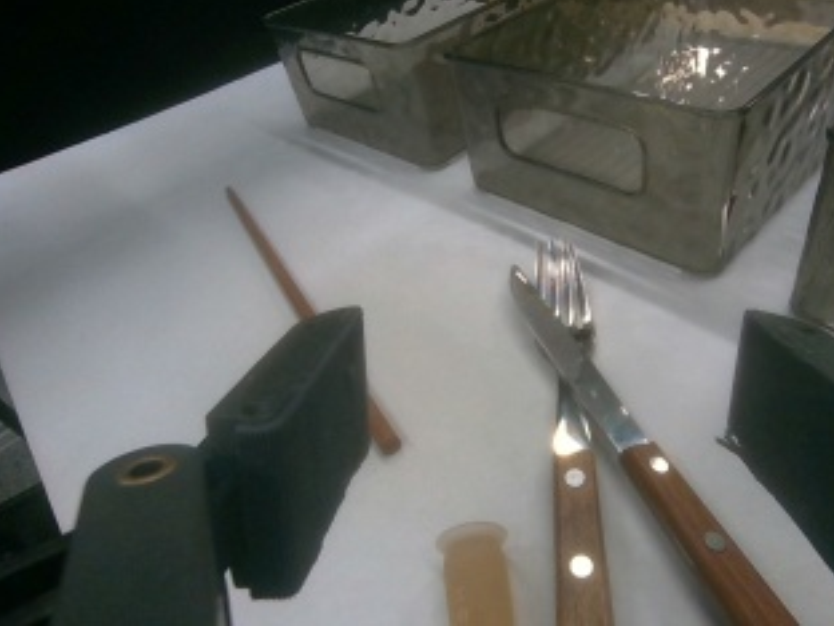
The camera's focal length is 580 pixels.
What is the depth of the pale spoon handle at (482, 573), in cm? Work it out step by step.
Actual span ≈ 1.8 cm
Endpoints: (446, 578), (509, 571)
Span in the image = √((509 - 446)² + (578 - 571)²) = 63 px
Distance from the camera = focal length × actual span / span in the image = 580 × 1.8 / 63 = 16.6 cm
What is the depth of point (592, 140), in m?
0.350
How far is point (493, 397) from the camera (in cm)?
22.2
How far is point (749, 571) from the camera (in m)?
0.152
